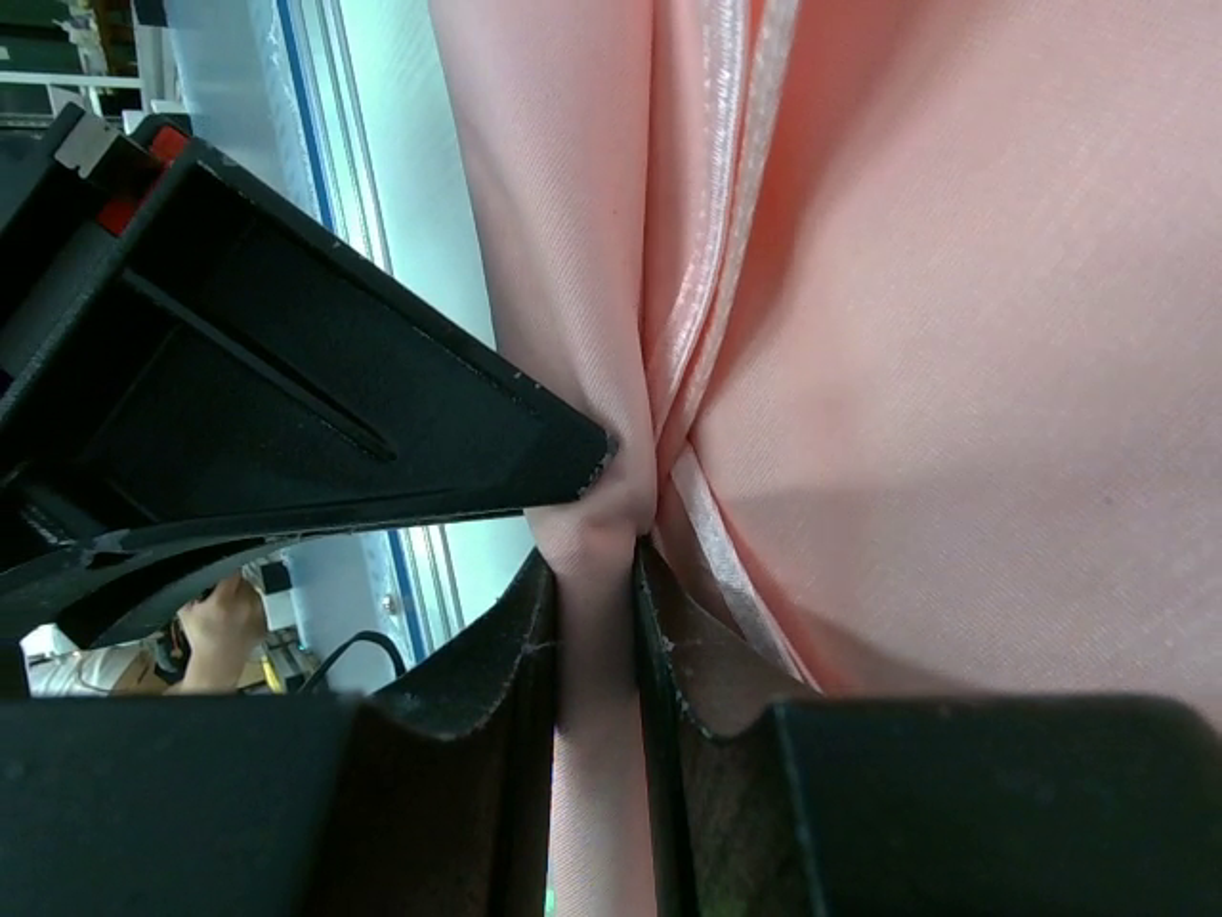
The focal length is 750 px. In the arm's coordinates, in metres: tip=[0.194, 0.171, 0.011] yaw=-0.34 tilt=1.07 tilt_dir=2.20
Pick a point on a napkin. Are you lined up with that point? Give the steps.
Napkin: at (955, 344)
Where the gripper would land if it went straight down: (641, 550)
Offset right in the image: about 0.064 m
Offset up in the image: about 0.053 m
Image right, in the arm's axes = (cos(yaw), sin(yaw)) = (cos(-0.34), sin(-0.34)) = (0.943, -0.333)
Image up, in the arm's axes = (-sin(yaw), cos(yaw)) = (0.333, 0.943)
Move = offset right * image right + offset up * image up = 0.064 * (0.943, -0.333) + 0.053 * (0.333, 0.943) = (0.078, 0.029) m
Target = tip + move = (0.194, 0.171) + (0.078, 0.029) = (0.272, 0.200) m
Distance to move = sqrt(0.078^2 + 0.029^2) = 0.083 m
Lined up (within 0.02 m)? 0.083 >= 0.02, so no
